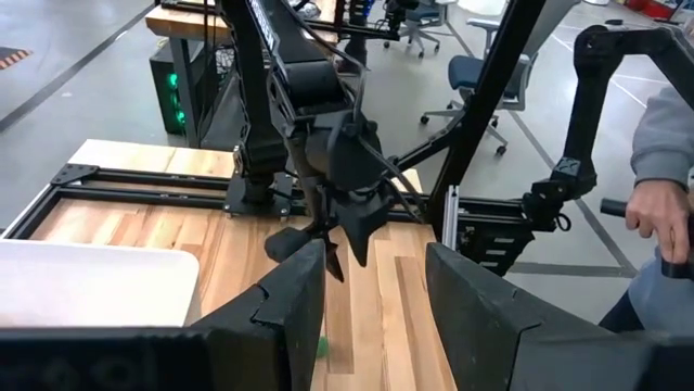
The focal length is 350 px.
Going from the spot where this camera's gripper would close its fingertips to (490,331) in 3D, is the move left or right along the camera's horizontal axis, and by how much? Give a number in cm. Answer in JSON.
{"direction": "right", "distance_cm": 1.8}

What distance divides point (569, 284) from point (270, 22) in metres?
2.138

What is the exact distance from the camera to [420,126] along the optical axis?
281.7 centimetres

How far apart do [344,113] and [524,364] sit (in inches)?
11.63

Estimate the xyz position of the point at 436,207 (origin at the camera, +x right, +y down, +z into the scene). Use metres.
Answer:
(0.179, 0.018, 0.723)

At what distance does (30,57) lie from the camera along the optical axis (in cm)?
269.8

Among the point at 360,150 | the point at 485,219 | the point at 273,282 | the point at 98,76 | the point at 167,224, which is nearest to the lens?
the point at 273,282

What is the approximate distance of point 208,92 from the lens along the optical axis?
2009 millimetres

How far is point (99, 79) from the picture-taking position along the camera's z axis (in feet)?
8.555

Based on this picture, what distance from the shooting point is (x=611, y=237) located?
231.1 centimetres

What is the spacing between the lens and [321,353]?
0.513 m

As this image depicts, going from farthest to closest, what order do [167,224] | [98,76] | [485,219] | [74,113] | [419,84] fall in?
[419,84] → [98,76] → [74,113] → [485,219] → [167,224]

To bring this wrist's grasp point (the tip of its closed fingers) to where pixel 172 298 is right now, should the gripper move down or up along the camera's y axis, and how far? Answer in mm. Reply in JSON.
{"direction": "down", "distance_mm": 89}

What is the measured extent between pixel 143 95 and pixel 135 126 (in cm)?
42.8

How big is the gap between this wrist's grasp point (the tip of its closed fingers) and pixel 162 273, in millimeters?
328

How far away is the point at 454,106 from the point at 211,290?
2.829 m

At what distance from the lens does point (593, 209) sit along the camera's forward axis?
2.509 metres

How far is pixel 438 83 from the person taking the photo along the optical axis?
3.482 m

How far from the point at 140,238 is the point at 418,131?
7.884ft

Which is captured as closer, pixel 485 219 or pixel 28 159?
pixel 485 219

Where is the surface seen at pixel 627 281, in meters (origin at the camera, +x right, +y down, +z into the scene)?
(1.618, 0.481, 2.022)

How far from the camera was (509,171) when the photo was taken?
8.520 ft

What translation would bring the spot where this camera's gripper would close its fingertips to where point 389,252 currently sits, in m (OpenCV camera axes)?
(0.068, 0.084, 0.569)

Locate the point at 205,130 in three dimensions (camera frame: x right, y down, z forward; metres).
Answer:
(-0.801, -0.379, 1.950)

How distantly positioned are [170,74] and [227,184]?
1.490m

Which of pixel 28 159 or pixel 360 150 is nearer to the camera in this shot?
pixel 360 150
